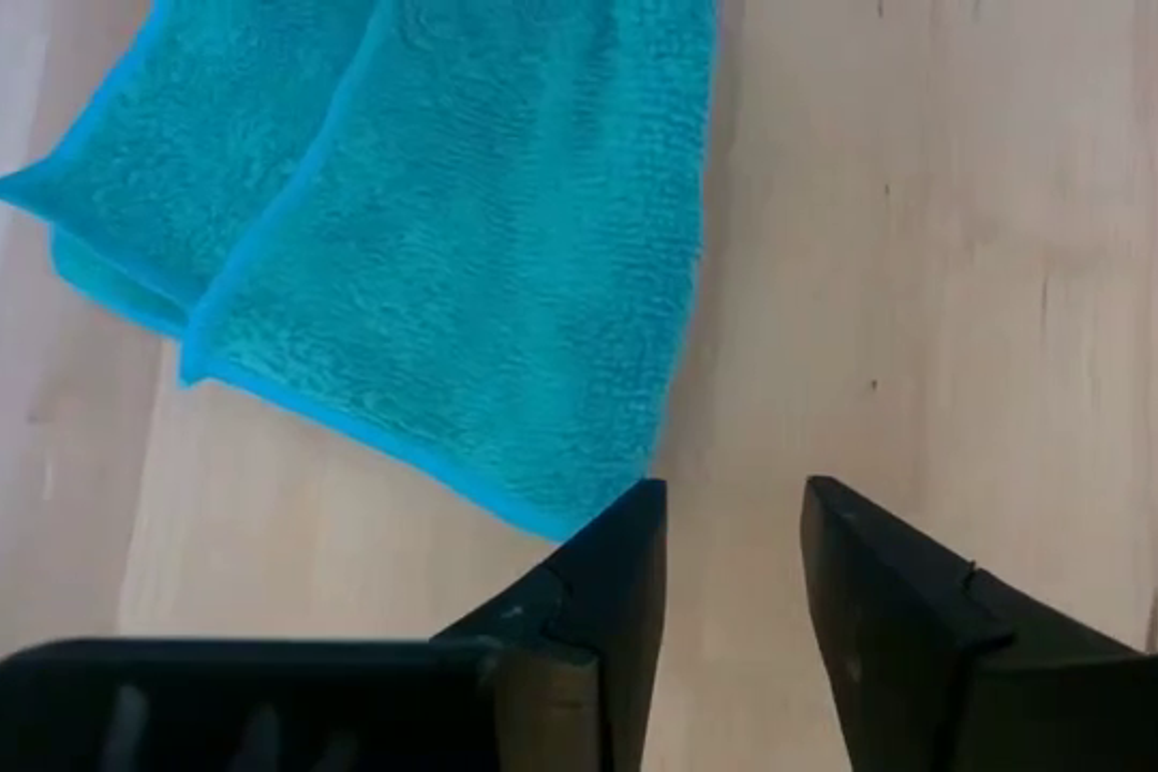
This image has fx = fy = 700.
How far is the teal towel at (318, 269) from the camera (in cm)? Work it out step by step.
Actual size ≈ 15.4 cm
Endpoints: (56, 269), (693, 269)
Size in the image = 693 - 56 = 637 px
Distance from the camera = focal length · actual size / size in the image = 700 · 15.4 / 637 = 16.9 cm
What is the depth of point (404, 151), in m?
0.165
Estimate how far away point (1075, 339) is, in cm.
16.0
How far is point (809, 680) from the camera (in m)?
0.153
